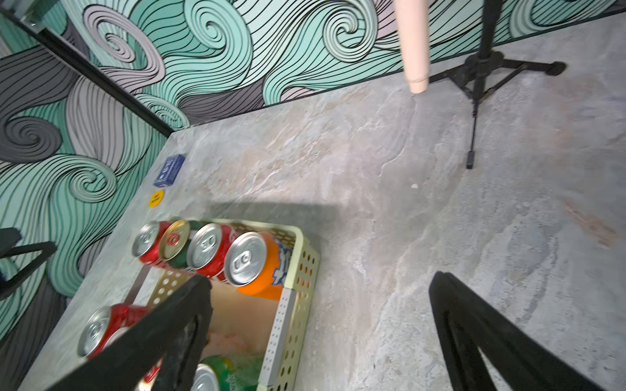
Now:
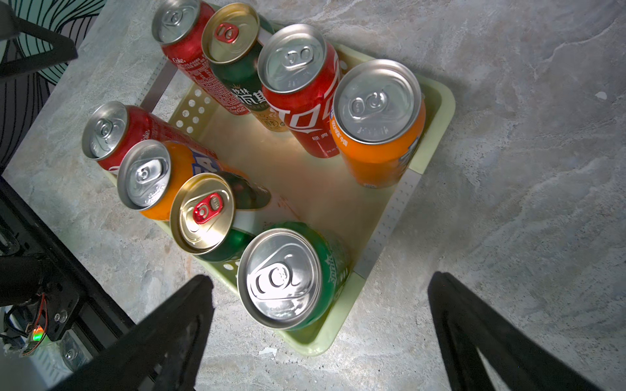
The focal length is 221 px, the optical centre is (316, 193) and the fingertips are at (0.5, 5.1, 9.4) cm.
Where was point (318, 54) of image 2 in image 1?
[218, 238]
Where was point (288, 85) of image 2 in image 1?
[204, 261]
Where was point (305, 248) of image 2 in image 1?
[211, 375]
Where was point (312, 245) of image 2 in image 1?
[215, 372]
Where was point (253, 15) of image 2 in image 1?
[187, 224]
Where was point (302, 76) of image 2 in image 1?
[210, 253]
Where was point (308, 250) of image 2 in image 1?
[213, 376]
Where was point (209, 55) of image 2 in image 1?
[163, 255]
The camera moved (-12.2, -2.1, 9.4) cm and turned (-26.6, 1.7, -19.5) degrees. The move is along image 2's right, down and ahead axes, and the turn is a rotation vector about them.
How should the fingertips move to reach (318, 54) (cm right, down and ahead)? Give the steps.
Same point in image 1: (218, 238)
Lens distortion: small
Without the rotation = (218, 238) rotated by (26.6, -1.7, 19.5) degrees = (213, 96)
Disparity in x = 213 - 318 = -105 px
Pixels from centre = 213 - 316 = -103 px
Depth = (focal length · move right - pixels from centre · move ahead) / disparity = (221 · (-12.2) - (-103) · 9.4) / (-105) = (-2696.2 - (-968.2)) / (-105) = -1728 / (-105) = 16.5 cm
Right of the camera ≈ 0.1 cm
Down from the camera ≈ -9.7 cm
Offset = (right, down, depth) - fingertips = (0.1, -9.7, 16.5) - (0.5, 5.1, 9.4) = (-0.4, -14.8, 7.1) cm
Would closing now pinch that exact spot? no
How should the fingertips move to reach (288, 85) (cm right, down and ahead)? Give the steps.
Same point in image 1: (204, 261)
Lens distortion: small
Without the rotation = (204, 261) rotated by (26.6, -1.7, 19.5) degrees = (196, 115)
Disparity in x = 196 - 288 = -92 px
Pixels from centre = 196 - 316 = -120 px
Depth = (focal length · move right - pixels from centre · move ahead) / disparity = (221 · (-12.2) - (-120) · 9.4) / (-92) = (-2696.2 - (-1128)) / (-92) = -1568.2 / (-92) = 17.0 cm
Right of the camera ≈ -2.2 cm
Down from the camera ≈ -7.8 cm
Offset = (right, down, depth) - fingertips = (-2.2, -7.8, 17.0) - (0.5, 5.1, 9.4) = (-2.7, -12.9, 7.6) cm
Would closing now pinch that exact spot? no
